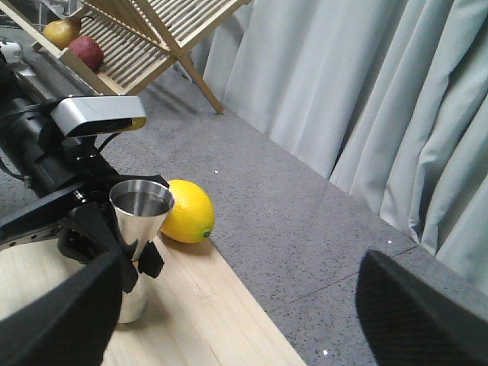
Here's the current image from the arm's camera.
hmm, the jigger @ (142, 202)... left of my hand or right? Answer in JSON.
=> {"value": "left"}
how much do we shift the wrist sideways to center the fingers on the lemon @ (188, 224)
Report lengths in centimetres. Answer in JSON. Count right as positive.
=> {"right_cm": -5.9}
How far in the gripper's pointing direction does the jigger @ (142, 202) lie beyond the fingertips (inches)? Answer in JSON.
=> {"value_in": 6.8}
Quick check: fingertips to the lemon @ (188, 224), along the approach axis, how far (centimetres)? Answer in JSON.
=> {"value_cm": 25.7}
